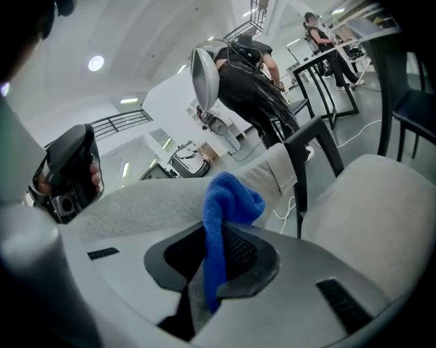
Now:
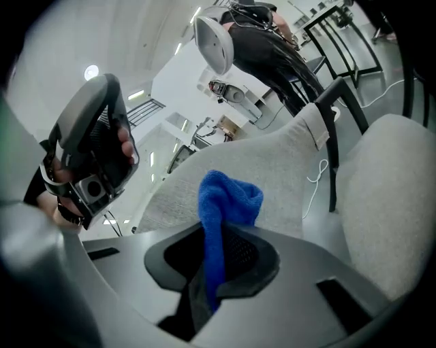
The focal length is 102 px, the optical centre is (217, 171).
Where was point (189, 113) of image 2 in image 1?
[173, 132]
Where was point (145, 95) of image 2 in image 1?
[137, 104]
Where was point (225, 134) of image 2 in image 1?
[204, 160]
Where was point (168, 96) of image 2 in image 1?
[158, 112]
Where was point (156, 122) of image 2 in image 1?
[139, 132]
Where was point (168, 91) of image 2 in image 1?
[159, 106]
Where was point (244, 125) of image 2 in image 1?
[222, 155]
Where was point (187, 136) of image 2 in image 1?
[166, 154]
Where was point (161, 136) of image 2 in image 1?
[141, 148]
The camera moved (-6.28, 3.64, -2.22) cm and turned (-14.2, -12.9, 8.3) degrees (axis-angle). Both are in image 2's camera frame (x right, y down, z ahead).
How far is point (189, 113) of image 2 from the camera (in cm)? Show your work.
Same point in image 1: (173, 132)
Lens distortion: too large to triangulate
Depth ~ 339.1 cm
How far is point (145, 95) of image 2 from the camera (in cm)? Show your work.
Same point in image 1: (137, 104)
Lens distortion: too large to triangulate
Depth ~ 334.6 cm
